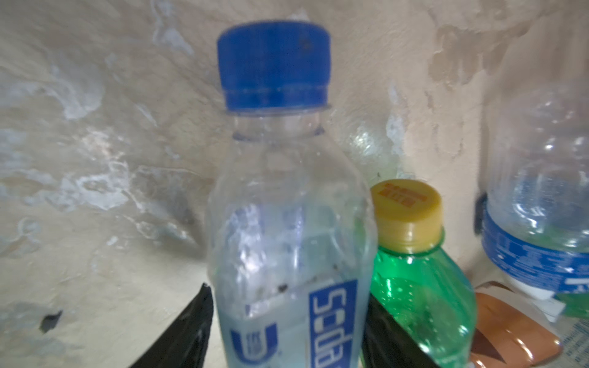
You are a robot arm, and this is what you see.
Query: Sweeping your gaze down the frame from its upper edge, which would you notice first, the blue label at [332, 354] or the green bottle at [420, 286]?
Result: the green bottle
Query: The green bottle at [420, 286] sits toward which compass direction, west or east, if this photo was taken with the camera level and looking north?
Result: east
